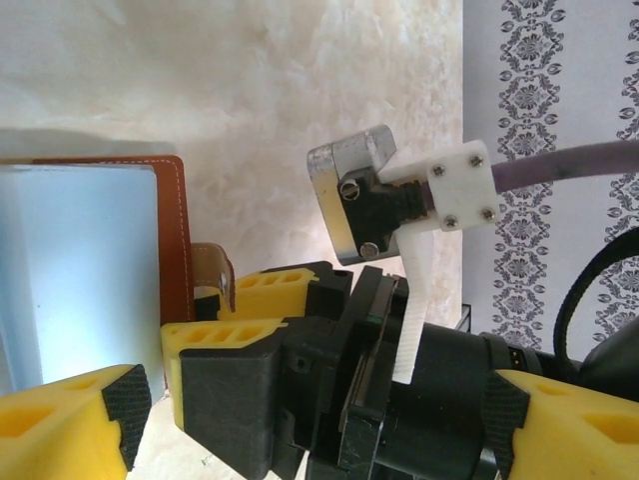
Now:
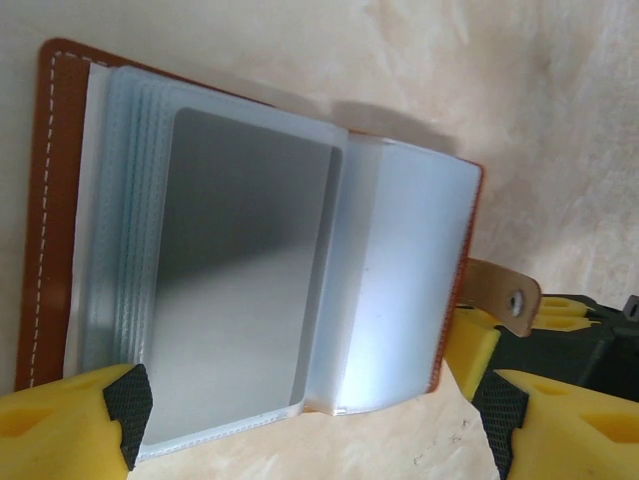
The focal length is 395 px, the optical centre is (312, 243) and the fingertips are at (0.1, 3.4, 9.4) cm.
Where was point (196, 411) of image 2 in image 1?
out of view
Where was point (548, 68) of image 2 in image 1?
[266, 37]
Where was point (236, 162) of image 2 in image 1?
out of view
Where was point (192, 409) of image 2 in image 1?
out of view
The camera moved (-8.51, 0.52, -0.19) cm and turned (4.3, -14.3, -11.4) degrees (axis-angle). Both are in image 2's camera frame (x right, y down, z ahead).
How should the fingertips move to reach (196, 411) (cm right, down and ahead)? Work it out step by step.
In image 1: out of view, so can't triangulate
Depth ≈ 10.8 cm
Right of the camera = (x - centre x) × depth / focal length = (196 - 312) × 10.8 / 395 = -3.2 cm
Down from the camera = (y - centre y) × depth / focal length = (411 - 243) × 10.8 / 395 = 4.6 cm
From the fingertips = (right, down, depth) - fingertips = (-3.2, 4.6, 10.8) - (0.1, 3.4, 9.4) = (-3.3, 1.2, 1.4) cm
Between the fingers? maybe
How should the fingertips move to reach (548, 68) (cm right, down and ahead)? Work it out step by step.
In image 1: (266, 37)
Lens distortion: small
Corrected for the turn = (266, 37) rotated by (-4.3, 14.3, 11.4) degrees = (402, 75)
Shift in x = 402 - 548 = -146 px
Pixels from centre = 402 - 312 = 90 px
Depth = (focal length × move right - pixels from centre × move ahead) / shift = (395 × (-8.51) - 90 × (-0.19)) / (-146) = (-3361.45 - (-17.1)) / (-146) = -3344.35 / (-146) = 22.9 cm
Right of the camera ≈ 13.9 cm
Down from the camera ≈ -10.3 cm
From the fingertips = (right, down, depth) - fingertips = (13.9, -10.3, 22.9) - (0.1, 3.4, 9.4) = (13.8, -13.7, 13.5) cm
Between the fingers? no
